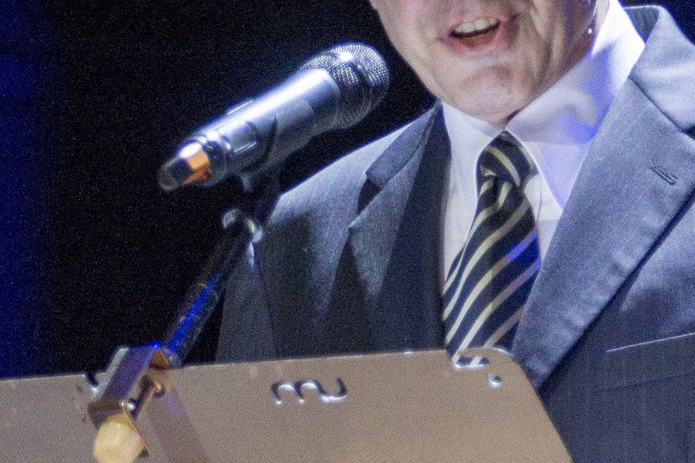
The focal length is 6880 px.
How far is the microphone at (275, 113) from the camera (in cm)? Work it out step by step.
Edge pixels: (161, 188), (378, 50)
True span parallel to the image plane ≈ 15.9 cm
Apparent span = √((378 - 161)² + (188 - 50)²) = 257 px
Depth = focal length · true span / apparent span = 6880 · 15.9 / 257 = 425.6 cm
